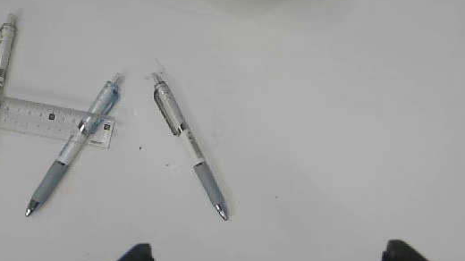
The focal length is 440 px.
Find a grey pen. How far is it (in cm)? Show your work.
Position in the image: (164, 98)
Edge pixels: (152, 74), (225, 220)
Size in pixels = √((225 - 152)² + (220 - 74)²) = 163 px
Physical size ≈ 15.2 cm
Depth = focal length · physical size / size in pixels = 440 · 15.2 / 163 = 41.0 cm
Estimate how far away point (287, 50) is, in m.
0.411
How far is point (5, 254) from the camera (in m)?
0.393
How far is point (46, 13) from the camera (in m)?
0.417
